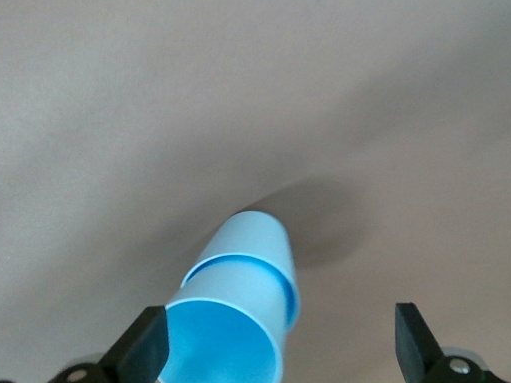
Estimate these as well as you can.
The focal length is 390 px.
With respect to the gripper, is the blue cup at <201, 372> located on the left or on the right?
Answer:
It's left for the blue cup at <201, 372>.
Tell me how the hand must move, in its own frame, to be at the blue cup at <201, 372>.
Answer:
Shift 4.3 cm to the left, 4.4 cm down and 2.2 cm forward.
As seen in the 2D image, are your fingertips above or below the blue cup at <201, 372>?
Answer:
In the 2D image, the fingertips are above the blue cup at <201, 372>.
